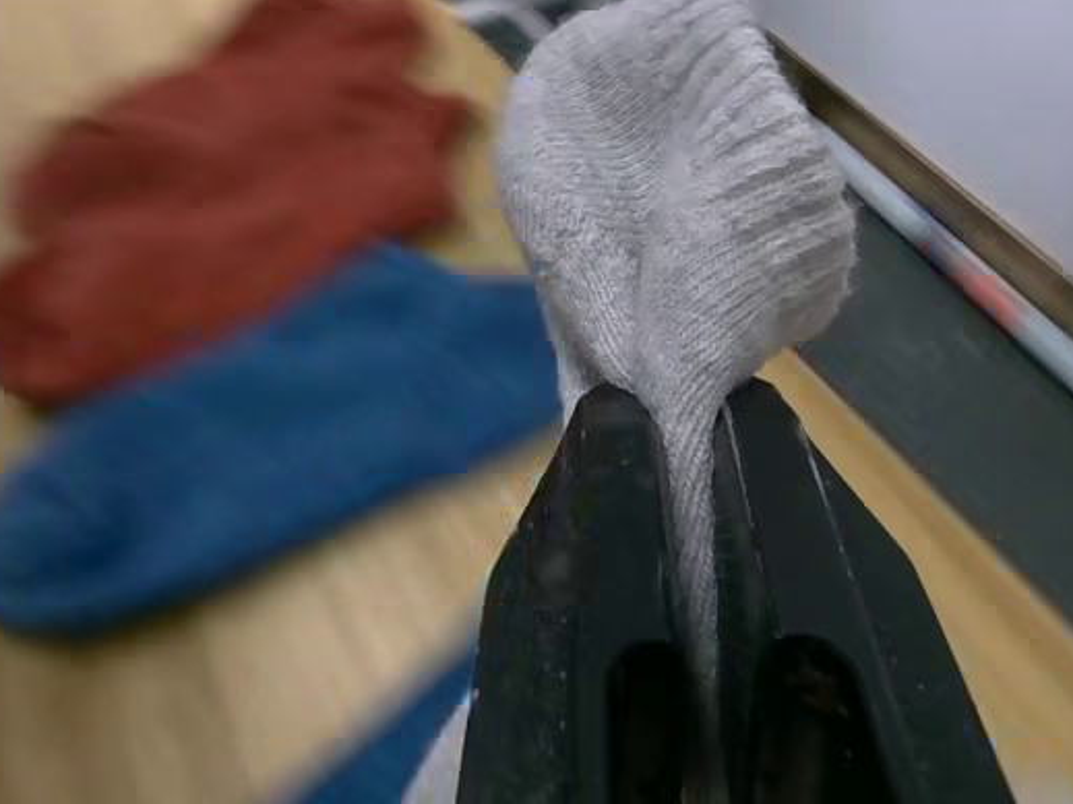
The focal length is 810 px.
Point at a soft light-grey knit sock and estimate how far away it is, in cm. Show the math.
Location: (670, 182)
Edge pixels: (562, 374), (846, 286)
Span in pixels = √((846 - 562)² + (374 - 286)²) = 297 px
True span ≈ 3.4 cm
Distance = focal length · true span / span in pixels = 810 · 3.4 / 297 = 9.3 cm
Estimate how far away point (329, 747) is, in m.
0.186
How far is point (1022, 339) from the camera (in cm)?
101.7
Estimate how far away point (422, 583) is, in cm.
21.2
